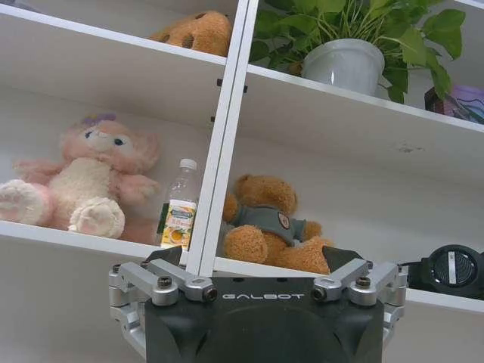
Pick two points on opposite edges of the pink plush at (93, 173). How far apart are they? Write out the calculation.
Actual size ≈ 24.2 cm
Opposite edges: (16, 163), (157, 183)
Apparent size = √((157 − 16)² + (183 − 163)²) = 142 px
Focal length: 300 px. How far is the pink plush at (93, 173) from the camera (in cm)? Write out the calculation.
Depth = focal length × actual size ÷ apparent size = 300 × 24.2 ÷ 142 = 51.1 cm
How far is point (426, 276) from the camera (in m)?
0.57
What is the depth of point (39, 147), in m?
0.65
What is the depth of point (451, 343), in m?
0.69
